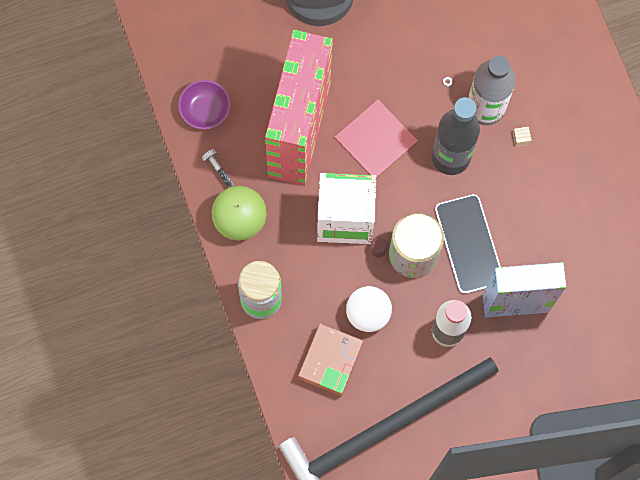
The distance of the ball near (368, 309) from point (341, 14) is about 48 cm.
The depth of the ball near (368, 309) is 247 cm.
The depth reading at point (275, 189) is 258 cm.
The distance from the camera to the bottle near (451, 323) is 241 cm.
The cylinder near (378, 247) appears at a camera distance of 253 cm.
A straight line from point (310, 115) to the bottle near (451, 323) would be 35 cm long.
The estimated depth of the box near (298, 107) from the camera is 240 cm.
